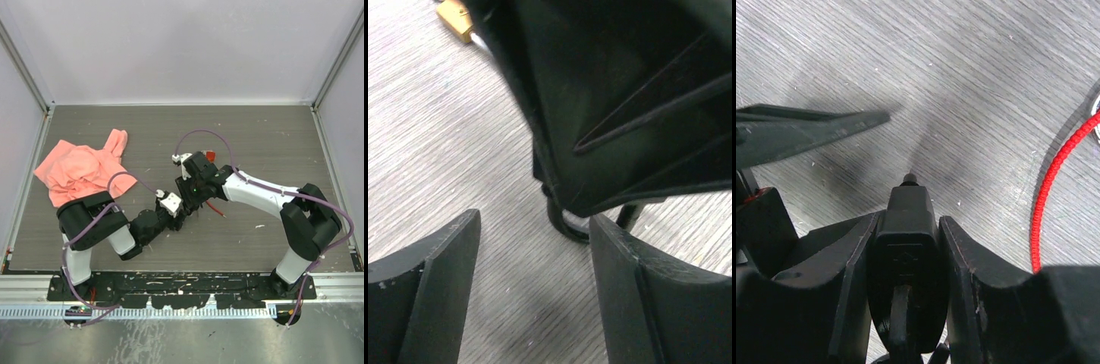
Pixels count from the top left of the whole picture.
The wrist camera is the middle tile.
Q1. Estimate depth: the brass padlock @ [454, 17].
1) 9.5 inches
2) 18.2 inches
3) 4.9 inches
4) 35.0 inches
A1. 1

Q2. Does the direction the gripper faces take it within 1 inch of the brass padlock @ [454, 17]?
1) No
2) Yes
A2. 1

